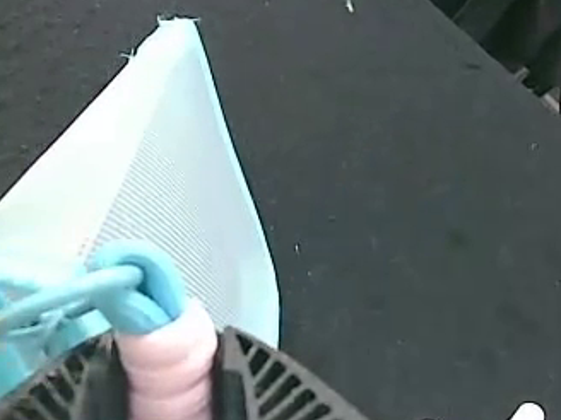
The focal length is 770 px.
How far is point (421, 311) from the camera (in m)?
0.359
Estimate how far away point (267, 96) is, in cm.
39.6
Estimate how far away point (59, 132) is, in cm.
35.5
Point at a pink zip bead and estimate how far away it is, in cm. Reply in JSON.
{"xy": [170, 405], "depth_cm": 12.7}
